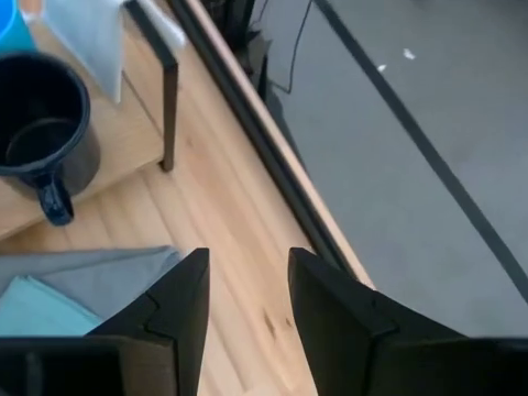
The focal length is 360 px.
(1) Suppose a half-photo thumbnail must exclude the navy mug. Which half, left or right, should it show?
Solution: Right.
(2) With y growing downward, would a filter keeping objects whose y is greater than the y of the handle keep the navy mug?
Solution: No.
